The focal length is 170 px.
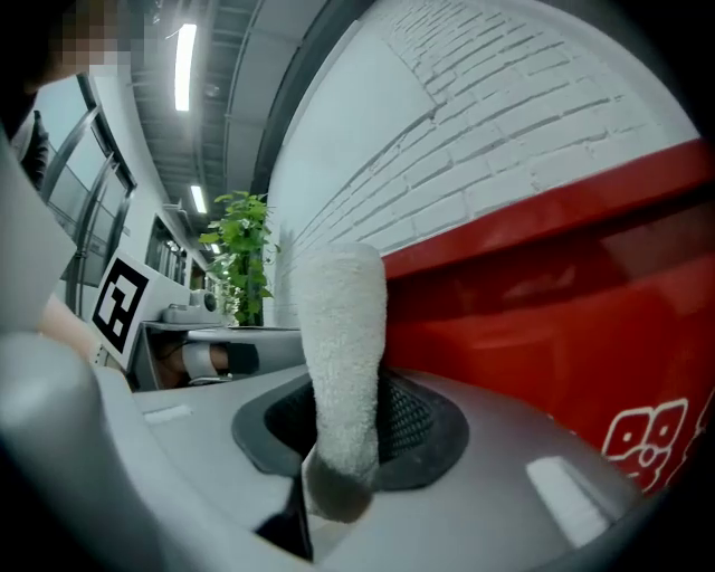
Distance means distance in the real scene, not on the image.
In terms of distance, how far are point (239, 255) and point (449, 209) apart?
129.8 cm

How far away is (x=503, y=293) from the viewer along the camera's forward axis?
66 millimetres

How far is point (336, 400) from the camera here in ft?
0.228

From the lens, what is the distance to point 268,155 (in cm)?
231.0

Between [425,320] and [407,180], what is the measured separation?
40.4cm

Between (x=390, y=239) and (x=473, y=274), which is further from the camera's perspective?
(x=390, y=239)

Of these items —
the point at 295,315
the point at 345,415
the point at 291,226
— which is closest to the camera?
the point at 345,415

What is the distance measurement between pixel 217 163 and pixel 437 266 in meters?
3.896

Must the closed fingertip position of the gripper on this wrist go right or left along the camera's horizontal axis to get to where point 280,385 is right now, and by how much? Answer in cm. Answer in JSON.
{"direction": "left", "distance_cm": 2.5}

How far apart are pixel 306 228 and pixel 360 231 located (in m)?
0.516

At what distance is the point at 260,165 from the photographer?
245.4 cm

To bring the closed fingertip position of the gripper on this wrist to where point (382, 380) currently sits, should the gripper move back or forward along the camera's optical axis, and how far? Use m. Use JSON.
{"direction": "back", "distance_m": 0.027}

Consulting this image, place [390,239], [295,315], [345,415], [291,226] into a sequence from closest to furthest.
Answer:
[345,415], [390,239], [295,315], [291,226]

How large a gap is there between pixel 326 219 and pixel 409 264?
70.2 cm

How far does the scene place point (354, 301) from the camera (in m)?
0.077

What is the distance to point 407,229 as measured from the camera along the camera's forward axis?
0.388 meters

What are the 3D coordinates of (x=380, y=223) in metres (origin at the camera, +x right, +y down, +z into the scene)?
(0.070, -0.159, 0.463)

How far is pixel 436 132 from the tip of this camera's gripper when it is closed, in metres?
0.492

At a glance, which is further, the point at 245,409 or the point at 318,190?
the point at 318,190

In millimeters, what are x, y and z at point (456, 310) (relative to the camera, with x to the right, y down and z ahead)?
(57, 17, 86)

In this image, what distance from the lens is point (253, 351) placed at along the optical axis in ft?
0.302

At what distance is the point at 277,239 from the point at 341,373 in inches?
71.17

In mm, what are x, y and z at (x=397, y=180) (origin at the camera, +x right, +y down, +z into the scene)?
(111, -269, 410)

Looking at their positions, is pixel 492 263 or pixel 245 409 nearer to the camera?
pixel 245 409

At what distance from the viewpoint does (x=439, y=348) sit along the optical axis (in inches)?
3.67

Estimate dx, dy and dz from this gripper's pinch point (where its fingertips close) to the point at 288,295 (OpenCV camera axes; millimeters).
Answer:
(-492, 62, 1101)

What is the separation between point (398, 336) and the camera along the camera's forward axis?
0.120m
